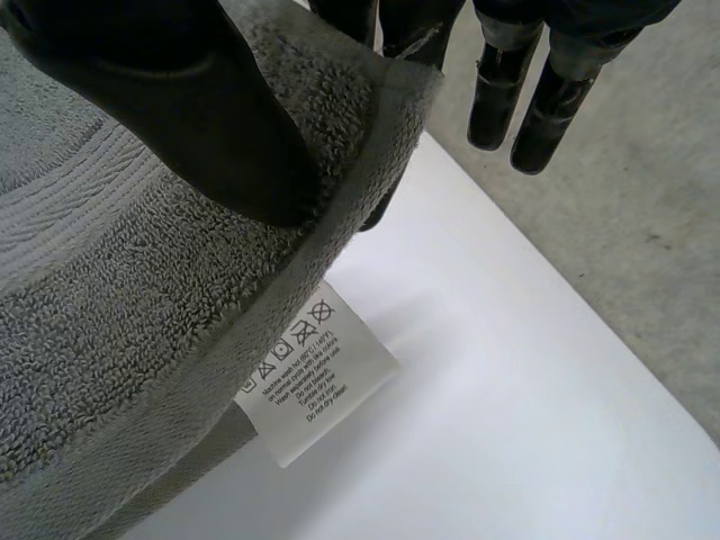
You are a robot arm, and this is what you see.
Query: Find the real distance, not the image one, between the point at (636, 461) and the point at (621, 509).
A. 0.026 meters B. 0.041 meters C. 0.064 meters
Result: C
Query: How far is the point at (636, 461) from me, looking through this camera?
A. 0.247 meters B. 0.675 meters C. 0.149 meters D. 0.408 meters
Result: D
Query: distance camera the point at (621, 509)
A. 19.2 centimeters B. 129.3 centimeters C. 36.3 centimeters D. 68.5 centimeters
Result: C
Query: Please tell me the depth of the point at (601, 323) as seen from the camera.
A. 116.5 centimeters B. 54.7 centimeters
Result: B
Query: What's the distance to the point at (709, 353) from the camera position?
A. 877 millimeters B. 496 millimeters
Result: B
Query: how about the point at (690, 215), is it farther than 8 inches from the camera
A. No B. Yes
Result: B
